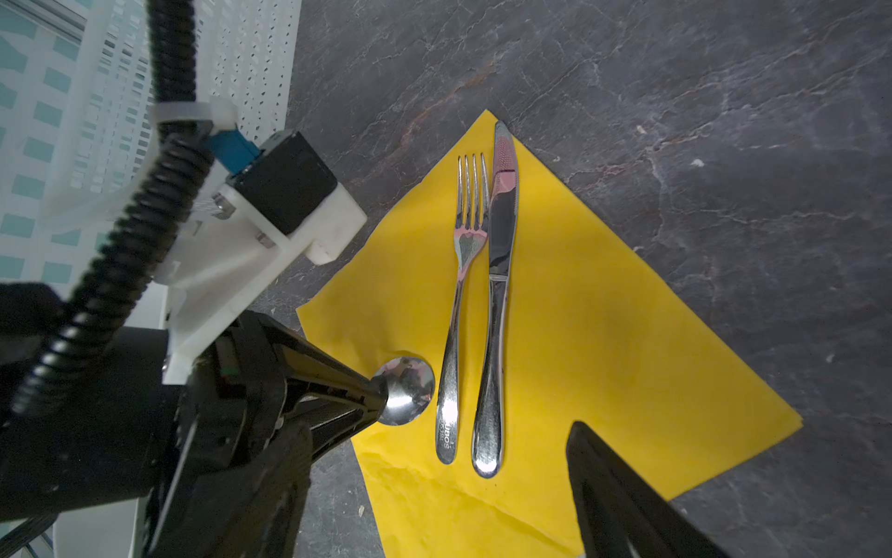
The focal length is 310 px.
**Is the fork at pixel 472,210 still farther away than 20 cm along the line the tool tip is pointing?**
Nope

**Is the knife at pixel 488,442 still farther away than 7 cm along the line the tool tip is pointing?**
Nope

**Is the yellow paper napkin at pixel 614,359 still farther away than 2 cm along the line the tool tip is pointing?**
Yep

**Gripper aimed at the yellow paper napkin at pixel 614,359, within 4 cm?**
Nope

**Does the direction the gripper faces take it within 3 cm of the knife at pixel 488,442?**
Nope

**Is the fork at pixel 472,210 leftward or rightward of the gripper?**
right

